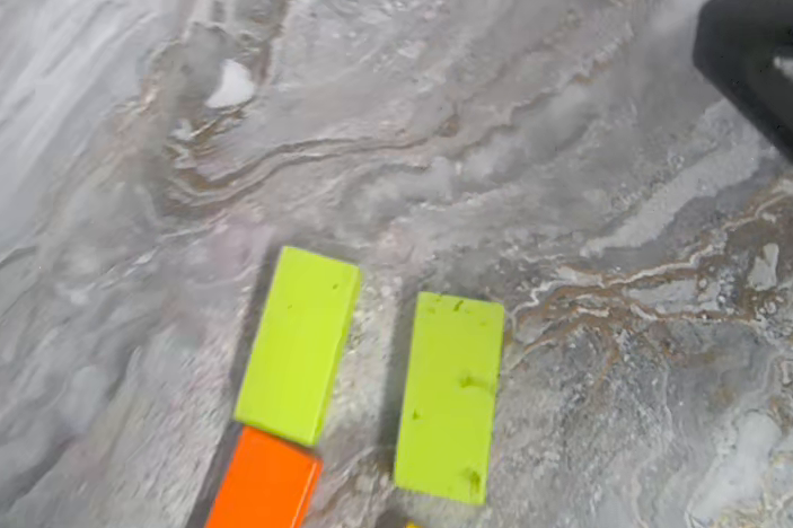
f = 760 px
Question: Would a ruler show the green block at [452, 380] as wider than 10 millimetres?
Answer: yes

Question: what is distance of the orange block at [264, 493] to the camera
Answer: 254 millimetres

